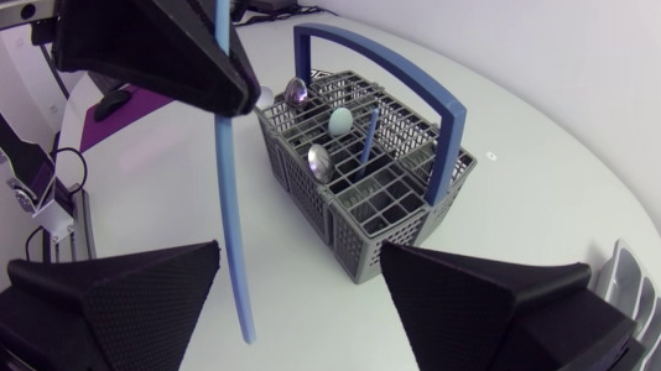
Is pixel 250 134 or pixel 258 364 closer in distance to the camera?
pixel 258 364

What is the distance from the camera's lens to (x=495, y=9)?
1.537 ft

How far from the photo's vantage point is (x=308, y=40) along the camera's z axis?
0.951ft

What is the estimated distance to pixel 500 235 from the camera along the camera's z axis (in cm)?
33.3

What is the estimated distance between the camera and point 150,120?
0.52m

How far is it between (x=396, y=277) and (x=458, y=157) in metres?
0.20

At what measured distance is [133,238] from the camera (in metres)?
0.34

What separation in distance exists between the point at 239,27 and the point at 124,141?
609 millimetres

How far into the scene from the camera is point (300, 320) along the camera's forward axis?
28.0cm

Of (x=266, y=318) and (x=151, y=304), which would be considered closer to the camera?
(x=151, y=304)

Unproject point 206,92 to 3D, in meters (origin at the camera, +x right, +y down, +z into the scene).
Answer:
(-0.035, -0.027, 0.072)

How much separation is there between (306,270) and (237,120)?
12.54 inches

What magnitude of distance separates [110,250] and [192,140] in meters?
0.25

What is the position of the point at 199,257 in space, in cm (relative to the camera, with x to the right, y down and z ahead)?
(-4.3, 2.4, 8.4)

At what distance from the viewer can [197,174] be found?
415mm

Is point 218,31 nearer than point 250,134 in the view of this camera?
Yes

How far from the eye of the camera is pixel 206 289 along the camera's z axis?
89 millimetres

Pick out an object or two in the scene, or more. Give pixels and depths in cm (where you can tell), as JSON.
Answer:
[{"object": "basket", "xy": [395, 209], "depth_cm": 23.5}, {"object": "blue utensil", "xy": [229, 178]}]
